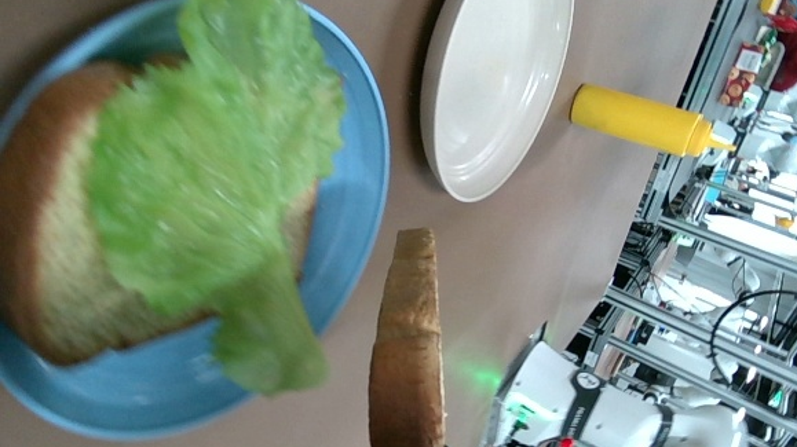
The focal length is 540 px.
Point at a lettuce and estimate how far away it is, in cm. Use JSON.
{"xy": [208, 186], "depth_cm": 17.6}
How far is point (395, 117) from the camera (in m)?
0.344
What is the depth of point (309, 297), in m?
0.317
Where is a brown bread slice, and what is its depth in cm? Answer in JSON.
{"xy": [41, 242], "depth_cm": 15.5}
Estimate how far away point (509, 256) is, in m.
0.662
